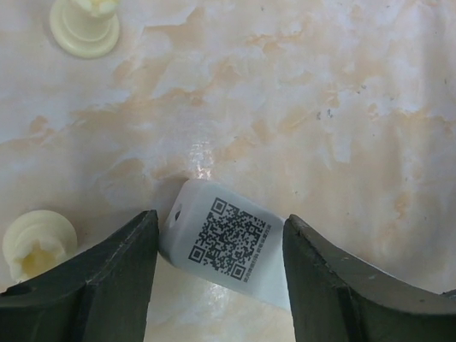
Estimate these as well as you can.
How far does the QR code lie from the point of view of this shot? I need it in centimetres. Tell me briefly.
The depth of the QR code is 14.5 cm.
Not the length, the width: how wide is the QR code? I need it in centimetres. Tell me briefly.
The QR code has a width of 2.6 cm.
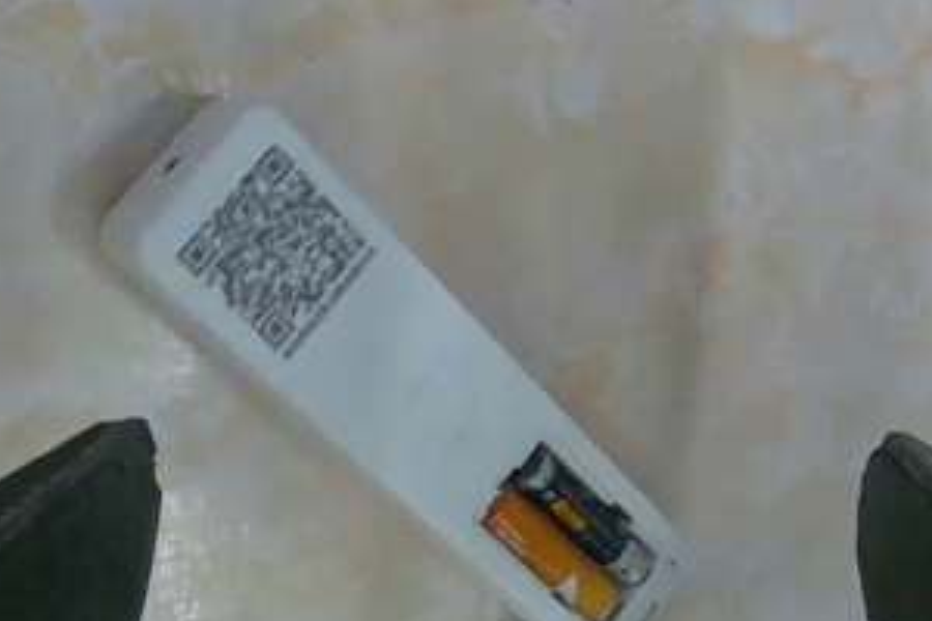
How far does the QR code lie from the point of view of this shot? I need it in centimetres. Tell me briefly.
The depth of the QR code is 22.7 cm.
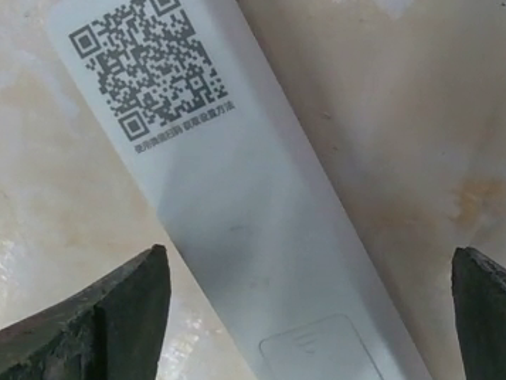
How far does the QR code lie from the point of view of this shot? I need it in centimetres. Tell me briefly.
The depth of the QR code is 12.5 cm.
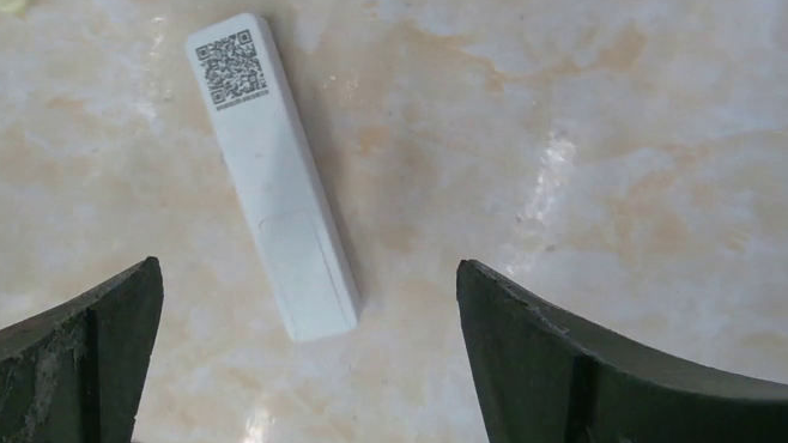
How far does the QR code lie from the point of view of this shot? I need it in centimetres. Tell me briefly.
The depth of the QR code is 22.5 cm.
